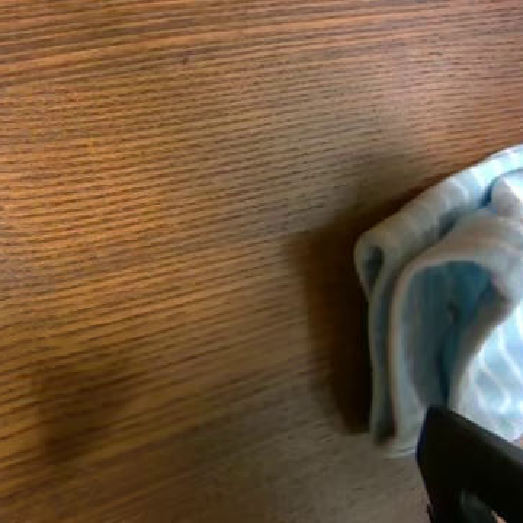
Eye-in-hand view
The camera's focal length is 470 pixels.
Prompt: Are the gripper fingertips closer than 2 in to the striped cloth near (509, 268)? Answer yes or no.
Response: no

